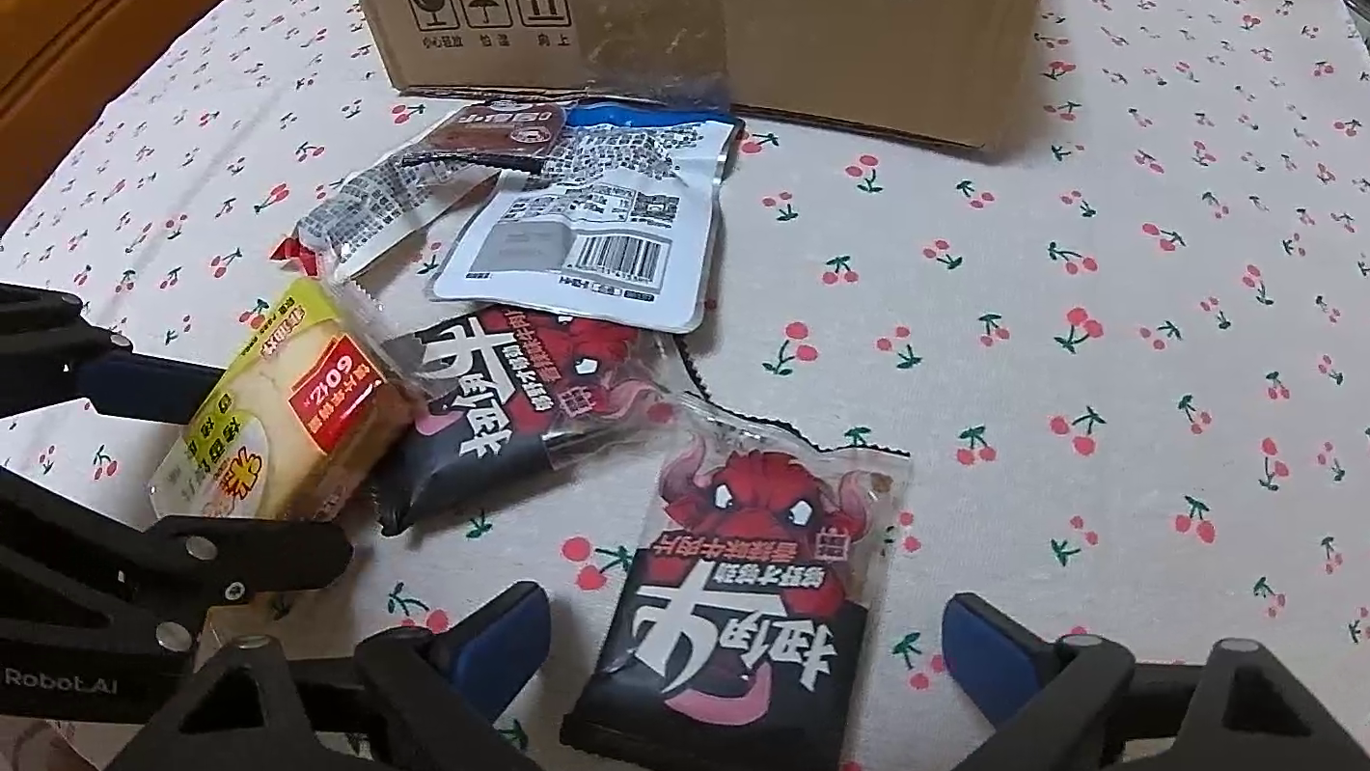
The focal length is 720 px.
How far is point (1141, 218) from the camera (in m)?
0.223
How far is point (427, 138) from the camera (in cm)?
21.6
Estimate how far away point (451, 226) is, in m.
0.220
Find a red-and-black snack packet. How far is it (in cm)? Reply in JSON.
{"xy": [726, 673], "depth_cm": 13.8}
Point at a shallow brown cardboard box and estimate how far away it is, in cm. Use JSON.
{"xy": [731, 2], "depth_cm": 20.0}
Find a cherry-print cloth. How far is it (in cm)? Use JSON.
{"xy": [1165, 359], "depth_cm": 19.3}
